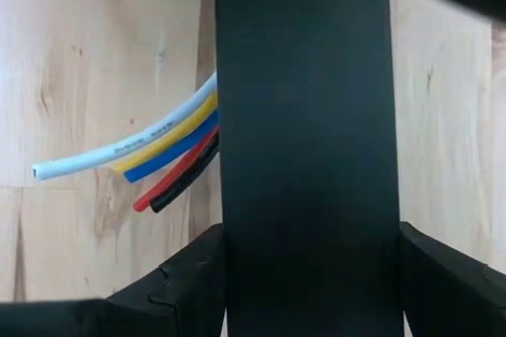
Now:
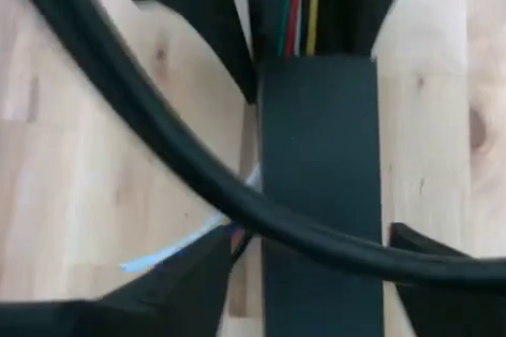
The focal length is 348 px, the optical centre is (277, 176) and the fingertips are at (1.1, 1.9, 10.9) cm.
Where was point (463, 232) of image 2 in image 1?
[480, 136]
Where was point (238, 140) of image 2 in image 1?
[194, 26]
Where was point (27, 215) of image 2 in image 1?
out of view
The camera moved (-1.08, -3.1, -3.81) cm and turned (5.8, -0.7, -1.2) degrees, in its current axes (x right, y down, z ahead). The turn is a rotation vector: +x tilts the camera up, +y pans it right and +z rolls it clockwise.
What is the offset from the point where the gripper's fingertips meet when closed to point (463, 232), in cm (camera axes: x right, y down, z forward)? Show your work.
Same point in image 1: (480, 136)
Lens distortion: small
Corrected for the turn = (480, 136) rotated by (-5.8, 0.7, 1.2) degrees = (485, 176)
Disparity in y = 176 - 232 = -56 px
Pixels from centre = 176 - 176 = 0 px
Depth = (focal length * move down - pixels from centre * move ahead) / disparity = (348 * (-3.1) - 0 * (-3.81)) / (-56) = (-1078.8 - 0) / (-56) = -1078.8 / (-56) = 19.3 cm
Right of the camera = (x - centre x) * depth / focal length = (463 - 277) * 19.3 / 348 = 10.3 cm
Down from the camera = (y - centre y) * depth / focal length = (232 - 176) * 19.3 / 348 = 3.1 cm
From the fingertips = (right, down, depth) - fingertips = (10.3, 3.1, 19.3) - (1.1, 1.9, 10.9) = (9.2, 1.2, 8.4) cm
Would closing now pinch that exact spot? no
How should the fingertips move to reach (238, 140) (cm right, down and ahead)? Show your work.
Same point in image 1: (194, 26)
Lens distortion: small
Corrected for the turn = (194, 26) rotated by (-5.8, 0.7, 1.2) degrees = (204, 65)
Disparity in y = 65 - 140 = -75 px
Pixels from centre = 65 - 176 = -111 px
Depth = (focal length * move down - pixels from centre * move ahead) / disparity = (348 * (-3.1) - (-111) * (-3.81)) / (-75) = (-1078.8 - 422.91) / (-75) = -1501.71 / (-75) = 20.0 cm
Right of the camera = (x - centre x) * depth / focal length = (238 - 277) * 20.0 / 348 = -2.2 cm
Down from the camera = (y - centre y) * depth / focal length = (140 - 176) * 20.0 / 348 = -2.1 cm
From the fingertips = (right, down, depth) - fingertips = (-2.2, -2.1, 20.0) - (1.1, 1.9, 10.9) = (-3.3, -4.0, 9.1) cm
Would closing now pinch that exact spot? no
